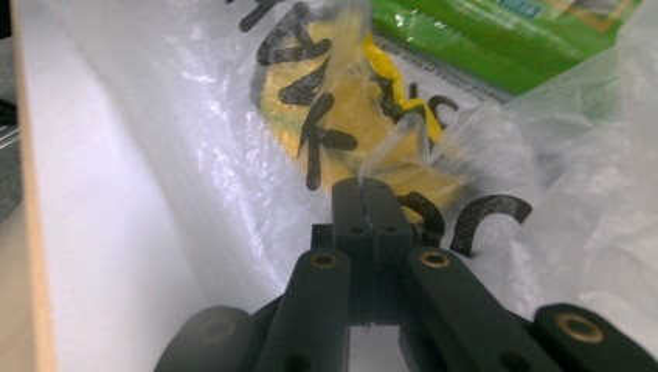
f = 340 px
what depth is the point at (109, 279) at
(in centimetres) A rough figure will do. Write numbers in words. Thirteen centimetres.
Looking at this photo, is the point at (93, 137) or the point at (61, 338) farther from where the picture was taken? The point at (93, 137).
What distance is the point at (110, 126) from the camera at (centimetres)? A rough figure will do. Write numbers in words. Sixteen centimetres.
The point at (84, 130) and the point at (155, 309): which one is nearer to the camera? The point at (155, 309).
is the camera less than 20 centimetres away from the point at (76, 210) Yes.
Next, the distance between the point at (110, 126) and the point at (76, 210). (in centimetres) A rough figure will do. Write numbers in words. Four centimetres.
